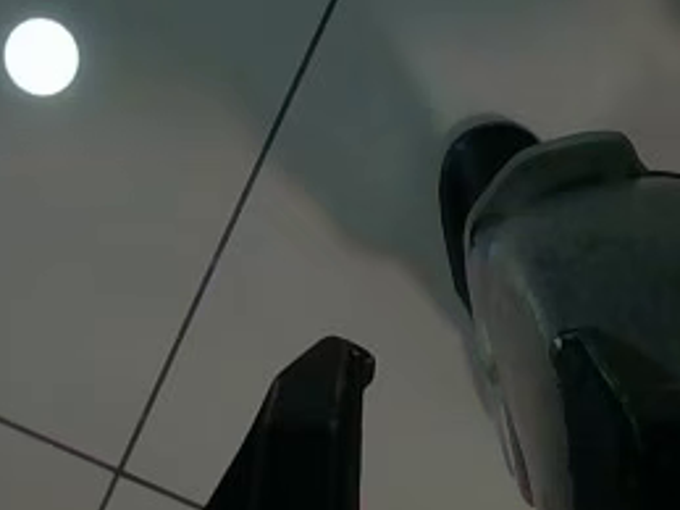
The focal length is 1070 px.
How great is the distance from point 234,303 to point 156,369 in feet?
0.205

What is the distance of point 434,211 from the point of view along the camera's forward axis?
595 mm

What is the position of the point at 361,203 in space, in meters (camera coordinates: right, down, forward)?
(0.013, -0.029, 0.595)

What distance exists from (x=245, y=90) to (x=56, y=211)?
0.422 ft

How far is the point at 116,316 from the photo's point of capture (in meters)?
0.618

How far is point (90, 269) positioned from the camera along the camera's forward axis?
611mm

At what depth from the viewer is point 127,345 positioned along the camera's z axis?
0.622 m

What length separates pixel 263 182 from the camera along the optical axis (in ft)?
1.945

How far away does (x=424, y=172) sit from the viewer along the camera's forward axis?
0.589 meters

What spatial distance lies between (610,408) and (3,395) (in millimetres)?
585

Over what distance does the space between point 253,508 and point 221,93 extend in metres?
0.511

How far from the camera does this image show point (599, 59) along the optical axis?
0.571 metres

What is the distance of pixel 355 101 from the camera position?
1.902 ft

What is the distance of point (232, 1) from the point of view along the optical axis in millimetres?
565

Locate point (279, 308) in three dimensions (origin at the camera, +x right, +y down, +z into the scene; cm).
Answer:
(-3.4, 3.1, 61.3)

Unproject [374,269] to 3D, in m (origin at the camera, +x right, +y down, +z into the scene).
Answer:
(0.020, 0.008, 0.605)
